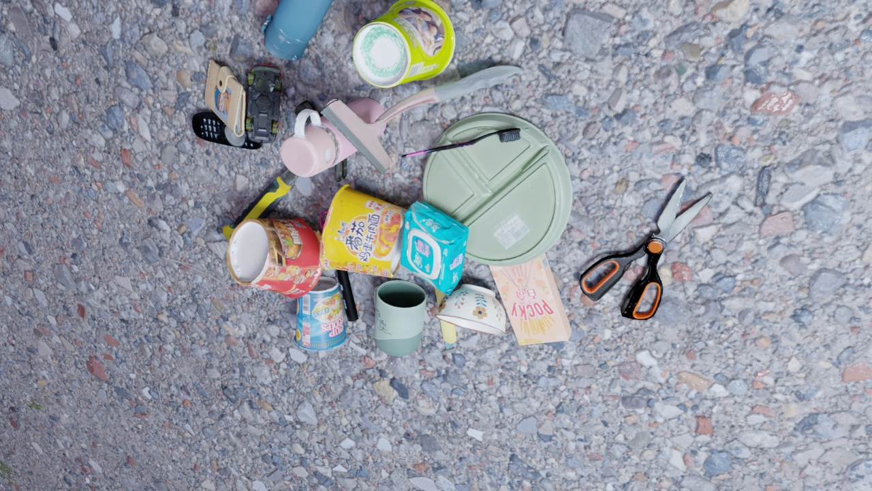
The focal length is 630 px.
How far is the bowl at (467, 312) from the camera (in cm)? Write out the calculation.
Edge pixels: (439, 304), (506, 320)
True size across the view ≈ 10.8 cm
Size in pixels = sqrt((506 - 439)^2 + (320 - 304)^2) = 69 px
Depth = focal length * true size / size in pixels = 630 * 10.8 / 69 = 98.6 cm
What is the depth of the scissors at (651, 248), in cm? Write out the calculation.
Edge pixels: (685, 184), (620, 308)
True size across the view ≈ 19.7 cm
Size in pixels = sqrt((685 - 620)^2 + (308 - 184)^2) = 140 px
Depth = focal length * true size / size in pixels = 630 * 19.7 / 140 = 88.7 cm
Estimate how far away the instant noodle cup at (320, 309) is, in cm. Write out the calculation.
Edge pixels: (321, 276), (321, 350)
True size across the view ≈ 13.2 cm
Size in pixels = 350 - 276 = 74 px
Depth = focal length * true size / size in pixels = 630 * 13.2 / 74 = 112.4 cm
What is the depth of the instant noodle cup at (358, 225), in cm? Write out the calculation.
Edge pixels: (348, 184), (337, 269)
True size across the view ≈ 13.3 cm
Size in pixels = sqrt((348 - 337)^2 + (269 - 184)^2) = 86 px
Depth = focal length * true size / size in pixels = 630 * 13.3 / 86 = 97.4 cm
